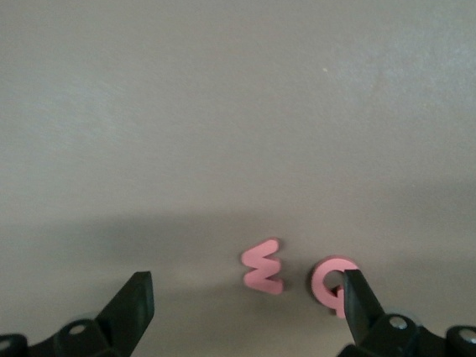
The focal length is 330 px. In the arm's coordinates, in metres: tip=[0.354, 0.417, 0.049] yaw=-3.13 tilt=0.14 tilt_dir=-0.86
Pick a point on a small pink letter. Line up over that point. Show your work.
Small pink letter: at (331, 298)
Where the gripper would land: (259, 247)
Error right in the image ≈ 0.046 m
Error up in the image ≈ -0.033 m
Image right, in the arm's axes = (cos(yaw), sin(yaw)) = (cos(-3.13), sin(-3.13)) = (-1.000, -0.012)
Image up, in the arm's axes = (-sin(yaw), cos(yaw)) = (0.012, -1.000)
Move = error right × image right + error up × image up = 0.046 × (-1.000, -0.012) + (-0.033) × (0.012, -1.000) = (-0.046, 0.032) m
New position = tip + move = (0.354, 0.417) + (-0.046, 0.032) = (0.308, 0.449) m
Length of the move = √((-0.046)² + 0.032²) = 0.056 m
Lined up before the move (within 0.02 m)? 0.056 ≥ 0.02, so no
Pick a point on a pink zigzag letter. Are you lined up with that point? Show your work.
Pink zigzag letter: at (265, 266)
Where the gripper would land: (259, 247)
Error right in the image ≈ 0.003 m
Error up in the image ≈ -0.012 m
Image right, in the arm's axes = (cos(yaw), sin(yaw)) = (cos(-3.13), sin(-3.13)) = (-1.000, -0.012)
Image up, in the arm's axes = (-sin(yaw), cos(yaw)) = (0.012, -1.000)
Move = error right × image right + error up × image up = 0.003 × (-1.000, -0.012) + (-0.012) × (0.012, -1.000) = (-0.003, 0.012) m
New position = tip + move = (0.354, 0.417) + (-0.003, 0.012) = (0.351, 0.429) m
Length of the move = √((-0.003)² + 0.012²) = 0.012 m
Lined up (within 0.02 m)? 0.012 < 0.02, so yes
